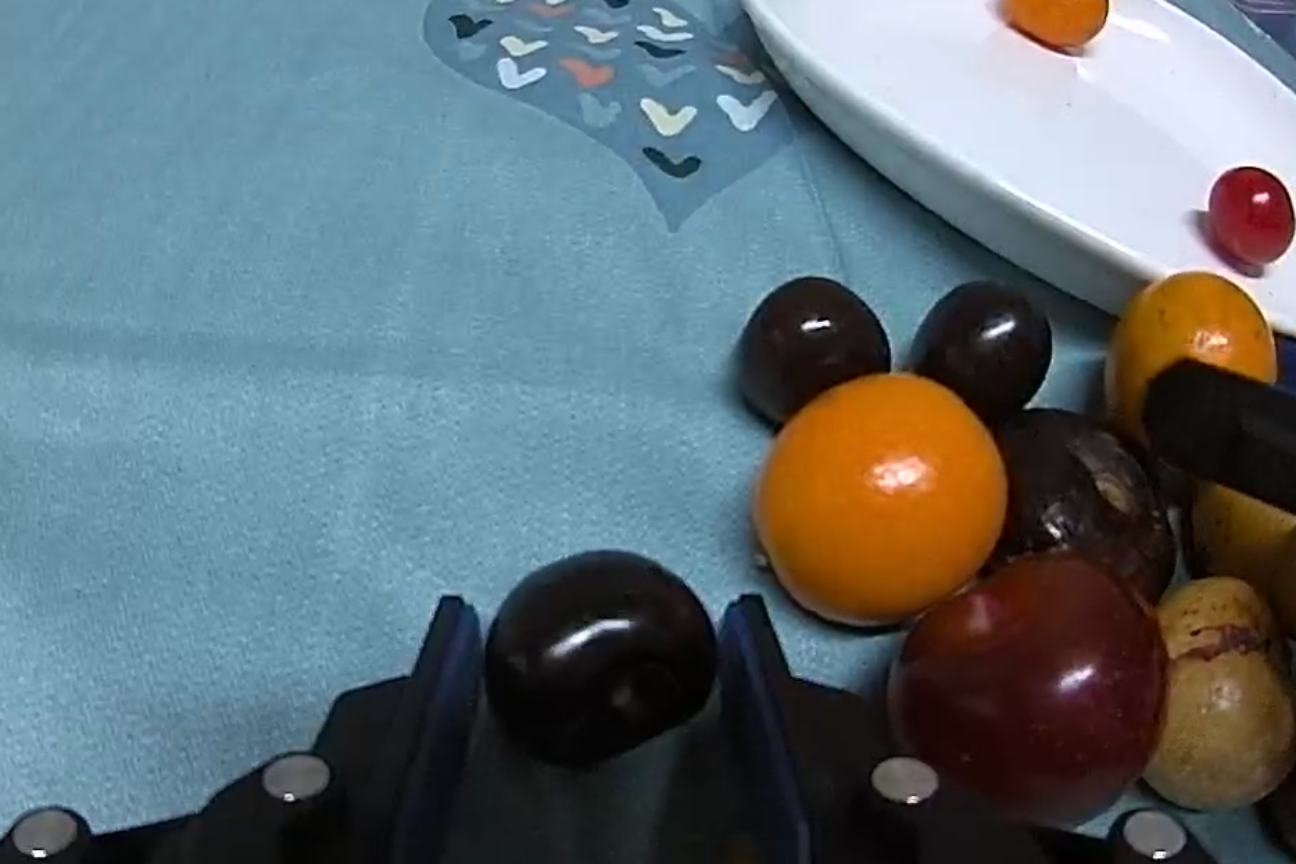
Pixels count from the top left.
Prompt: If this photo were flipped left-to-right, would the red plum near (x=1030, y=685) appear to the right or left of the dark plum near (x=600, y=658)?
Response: left

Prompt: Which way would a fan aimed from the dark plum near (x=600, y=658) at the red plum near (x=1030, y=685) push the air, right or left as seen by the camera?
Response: right

